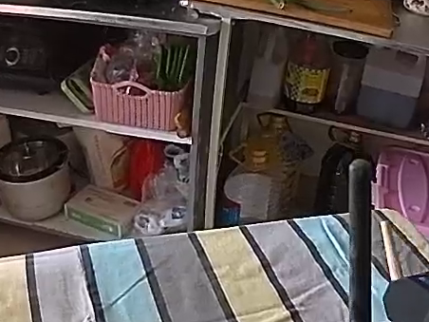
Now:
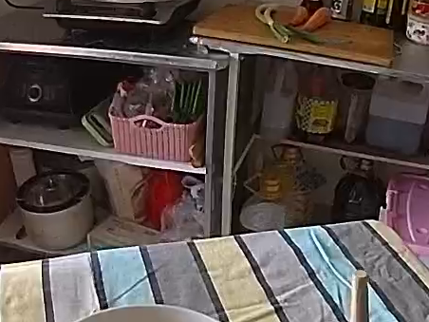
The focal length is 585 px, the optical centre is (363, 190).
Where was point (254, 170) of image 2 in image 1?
[240, 140]
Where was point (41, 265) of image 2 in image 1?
[24, 261]
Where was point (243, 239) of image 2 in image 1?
[250, 232]
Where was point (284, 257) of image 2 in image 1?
[296, 253]
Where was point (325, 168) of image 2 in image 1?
[312, 139]
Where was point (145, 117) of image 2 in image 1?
[129, 83]
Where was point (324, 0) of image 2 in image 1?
out of view
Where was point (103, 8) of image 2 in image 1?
out of view
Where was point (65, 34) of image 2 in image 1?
out of view
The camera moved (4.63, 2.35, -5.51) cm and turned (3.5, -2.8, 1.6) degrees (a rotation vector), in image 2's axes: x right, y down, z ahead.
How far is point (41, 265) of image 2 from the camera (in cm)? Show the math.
Same point in image 1: (24, 261)
Lens distortion: too large to triangulate
Depth ~ 50.4 cm
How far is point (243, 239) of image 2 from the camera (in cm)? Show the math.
Same point in image 1: (250, 232)
Lens distortion: small
With the camera's turn undone = (250, 232) rotated by (-3.5, 2.8, -1.6) degrees = (280, 270)
Shift in x = 280 - 243 = 37 px
Pixels from centre = 280 - 363 = -83 px
Depth = (focal length * move right - pixels from centre * move ahead) / shift = (585 * 4.63 - (-83) * (-5.51)) / 37 = (2708.55 - 457.33) / 37 = 2251.22 / 37 = 60.8 cm
